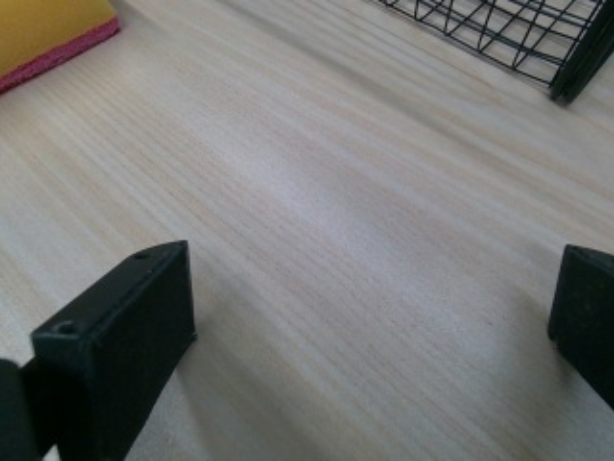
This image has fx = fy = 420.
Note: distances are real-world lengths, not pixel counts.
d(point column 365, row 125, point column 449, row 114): 0.027 m
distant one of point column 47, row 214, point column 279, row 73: point column 279, row 73
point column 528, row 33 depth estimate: 0.142 m
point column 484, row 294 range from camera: 0.101 m
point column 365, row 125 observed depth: 0.128 m
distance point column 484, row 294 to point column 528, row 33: 0.101 m
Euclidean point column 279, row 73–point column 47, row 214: 0.082 m
